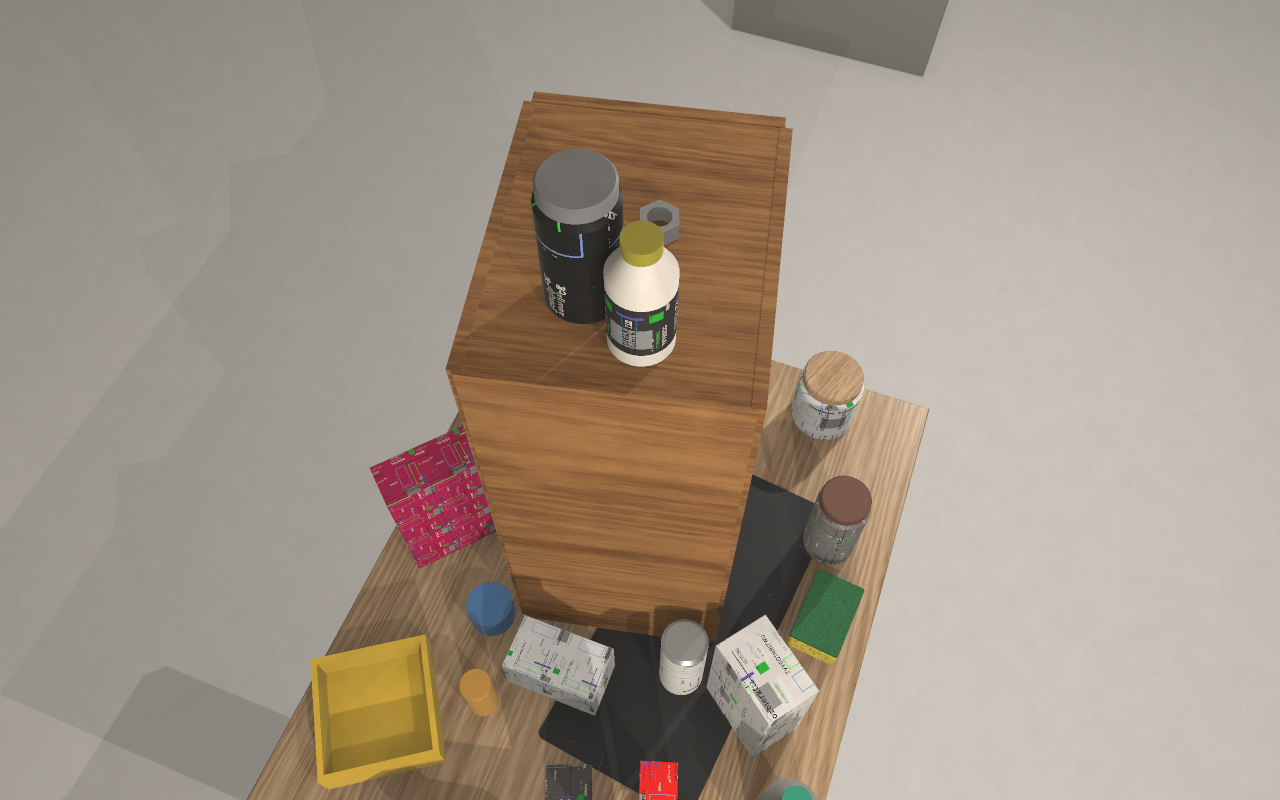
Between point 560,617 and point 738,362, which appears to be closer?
point 738,362

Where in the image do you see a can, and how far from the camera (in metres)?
(683,656), 1.090 metres

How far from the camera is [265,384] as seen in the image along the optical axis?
7.766ft

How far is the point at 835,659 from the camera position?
47.19 inches

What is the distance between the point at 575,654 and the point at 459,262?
1.595m

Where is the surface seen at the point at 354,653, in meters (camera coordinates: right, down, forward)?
(-0.341, 0.303, 1.183)

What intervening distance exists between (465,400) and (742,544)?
61.3 centimetres

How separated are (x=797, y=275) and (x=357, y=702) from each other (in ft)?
5.509

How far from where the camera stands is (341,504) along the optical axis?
220.7cm

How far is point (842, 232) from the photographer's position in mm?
2608

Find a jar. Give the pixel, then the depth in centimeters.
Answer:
(837, 519), 117.0 centimeters

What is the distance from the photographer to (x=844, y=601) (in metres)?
1.223

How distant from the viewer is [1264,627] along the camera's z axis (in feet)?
6.778

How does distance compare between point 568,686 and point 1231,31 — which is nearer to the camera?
point 568,686

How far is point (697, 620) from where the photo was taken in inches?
45.83

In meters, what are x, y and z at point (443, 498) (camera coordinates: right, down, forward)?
(-0.232, 0.116, 1.168)

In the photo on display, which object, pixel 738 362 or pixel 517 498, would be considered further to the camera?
pixel 517 498

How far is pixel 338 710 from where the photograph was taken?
1190 mm

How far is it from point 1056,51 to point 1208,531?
1.550m
